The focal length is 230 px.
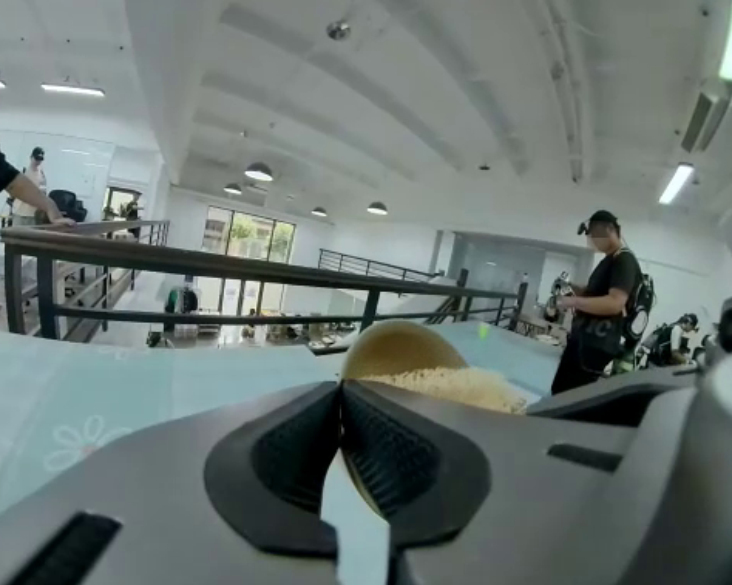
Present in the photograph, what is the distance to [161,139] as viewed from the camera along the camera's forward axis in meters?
1.977

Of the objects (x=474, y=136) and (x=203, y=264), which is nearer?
(x=203, y=264)

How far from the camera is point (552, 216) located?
4.087 m

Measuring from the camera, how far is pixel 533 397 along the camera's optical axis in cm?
84.9

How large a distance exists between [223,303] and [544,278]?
812.6 centimetres

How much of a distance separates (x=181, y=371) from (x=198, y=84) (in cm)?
433.7

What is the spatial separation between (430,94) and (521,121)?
1.444 meters

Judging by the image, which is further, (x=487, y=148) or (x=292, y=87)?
(x=487, y=148)

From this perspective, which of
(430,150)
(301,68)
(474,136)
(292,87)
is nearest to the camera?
(301,68)

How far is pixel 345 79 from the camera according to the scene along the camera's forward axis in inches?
101.26

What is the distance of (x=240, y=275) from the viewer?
30.14 inches

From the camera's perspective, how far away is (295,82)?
2.619m

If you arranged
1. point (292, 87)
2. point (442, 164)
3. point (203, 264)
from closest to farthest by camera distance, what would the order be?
point (203, 264), point (292, 87), point (442, 164)

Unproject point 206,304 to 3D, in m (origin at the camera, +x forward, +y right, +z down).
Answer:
(5.541, -4.360, 0.412)

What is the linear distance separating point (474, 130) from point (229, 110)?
14.698 feet

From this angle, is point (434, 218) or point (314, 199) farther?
point (314, 199)

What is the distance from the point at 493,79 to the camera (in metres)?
2.056

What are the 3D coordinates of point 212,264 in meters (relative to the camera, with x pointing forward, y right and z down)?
(0.685, -0.519, -0.088)

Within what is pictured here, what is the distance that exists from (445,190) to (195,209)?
624.6 centimetres

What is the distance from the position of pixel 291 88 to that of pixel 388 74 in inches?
61.10

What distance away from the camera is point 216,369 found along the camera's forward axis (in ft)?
1.734

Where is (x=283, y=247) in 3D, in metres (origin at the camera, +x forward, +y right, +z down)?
(6.262, -2.342, -1.267)

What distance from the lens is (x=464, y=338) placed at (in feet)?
4.701
